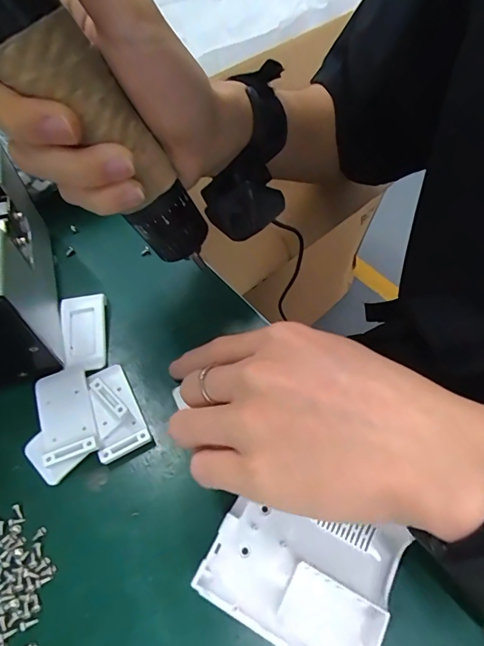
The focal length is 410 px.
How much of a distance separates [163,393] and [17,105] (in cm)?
15.7

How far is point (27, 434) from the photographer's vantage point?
22.9cm

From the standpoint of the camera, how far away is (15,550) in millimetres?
200

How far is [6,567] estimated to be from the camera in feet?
0.65

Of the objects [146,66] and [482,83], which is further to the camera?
[482,83]

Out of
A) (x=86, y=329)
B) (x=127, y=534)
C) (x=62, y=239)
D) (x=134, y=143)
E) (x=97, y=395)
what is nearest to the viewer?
(x=134, y=143)

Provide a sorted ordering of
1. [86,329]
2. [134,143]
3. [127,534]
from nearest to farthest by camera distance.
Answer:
[134,143]
[127,534]
[86,329]

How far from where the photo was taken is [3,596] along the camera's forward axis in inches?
7.50

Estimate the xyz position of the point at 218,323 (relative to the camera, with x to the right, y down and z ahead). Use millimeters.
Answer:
(-16, 1, 270)

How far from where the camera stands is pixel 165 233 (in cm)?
20.8

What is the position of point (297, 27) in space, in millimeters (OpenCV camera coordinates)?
(64, -341, 472)

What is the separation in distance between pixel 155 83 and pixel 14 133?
0.06 m

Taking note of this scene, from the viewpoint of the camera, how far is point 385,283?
1066mm

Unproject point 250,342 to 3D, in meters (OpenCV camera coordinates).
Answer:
(0.004, 0.010, 0.197)

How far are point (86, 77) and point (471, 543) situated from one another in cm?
20.9

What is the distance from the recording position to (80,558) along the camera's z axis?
19.9 cm

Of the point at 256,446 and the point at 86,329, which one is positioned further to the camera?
the point at 86,329

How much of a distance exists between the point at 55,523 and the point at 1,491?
0.04 m

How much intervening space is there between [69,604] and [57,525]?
3.6cm

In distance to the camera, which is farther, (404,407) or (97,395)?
(97,395)

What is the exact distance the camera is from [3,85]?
0.15 metres

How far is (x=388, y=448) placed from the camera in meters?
0.14
